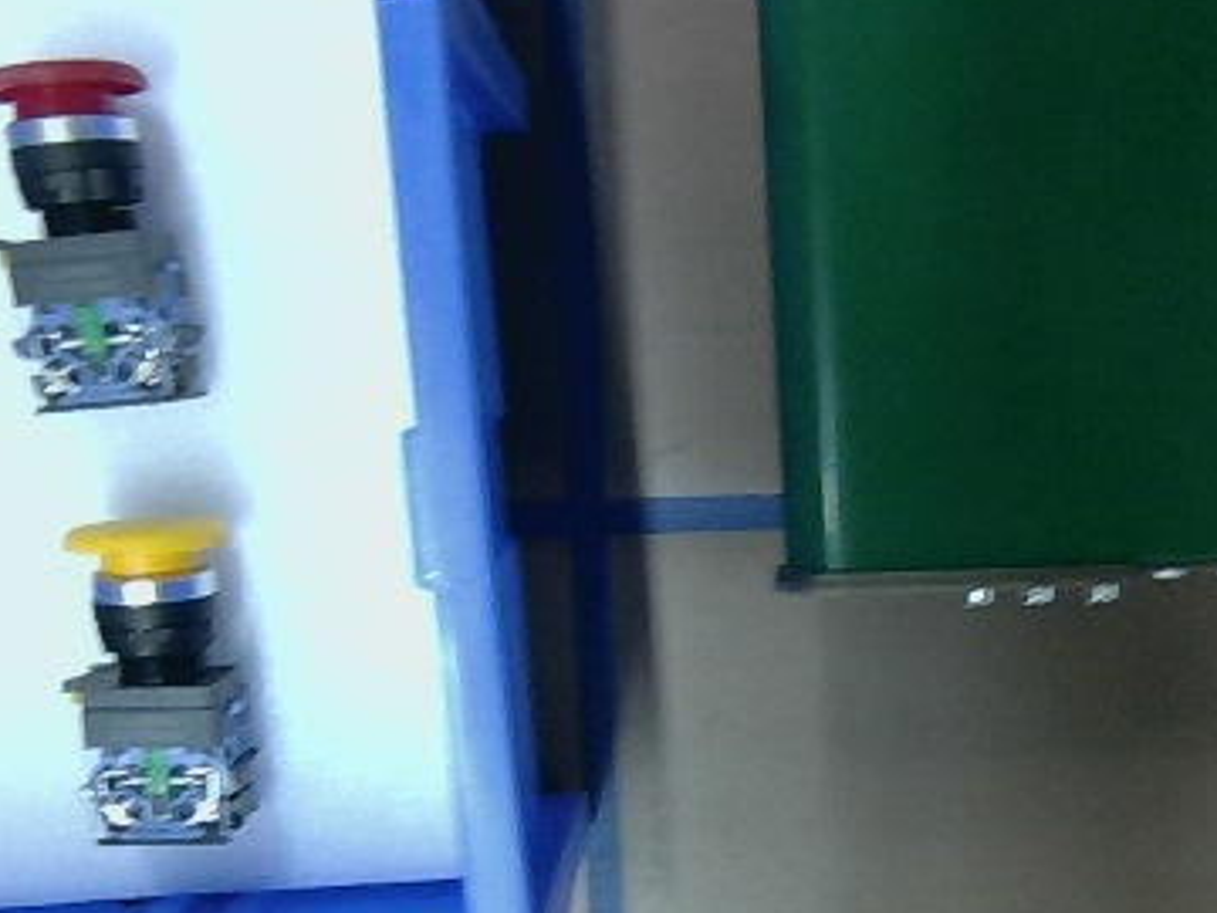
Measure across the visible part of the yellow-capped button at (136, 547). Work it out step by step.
Real span: about 3.4 cm
Opposite edges: (69, 547), (214, 547)
Span in pixels = 214 - 69 = 145 px
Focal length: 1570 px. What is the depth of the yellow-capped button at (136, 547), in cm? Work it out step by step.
Distance from the camera = focal length * real span / span in pixels = 1570 * 3.4 / 145 = 36.8 cm
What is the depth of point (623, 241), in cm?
37.8
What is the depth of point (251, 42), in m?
0.369
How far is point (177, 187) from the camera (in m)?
0.377
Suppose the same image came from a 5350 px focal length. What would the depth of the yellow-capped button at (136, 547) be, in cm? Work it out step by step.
Distance from the camera = focal length * real span / span in pixels = 5350 * 3.4 / 145 = 125.4 cm
